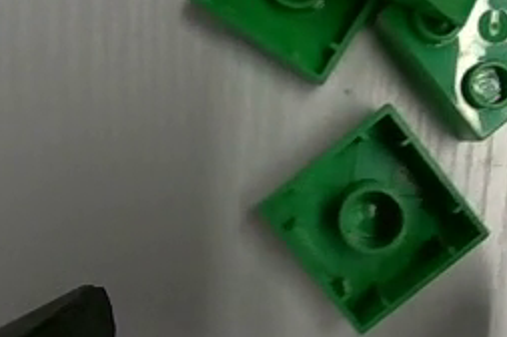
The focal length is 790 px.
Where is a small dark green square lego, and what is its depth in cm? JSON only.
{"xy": [371, 217], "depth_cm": 15.3}
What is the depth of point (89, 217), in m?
0.165
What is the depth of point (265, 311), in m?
0.169
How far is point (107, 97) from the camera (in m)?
0.163
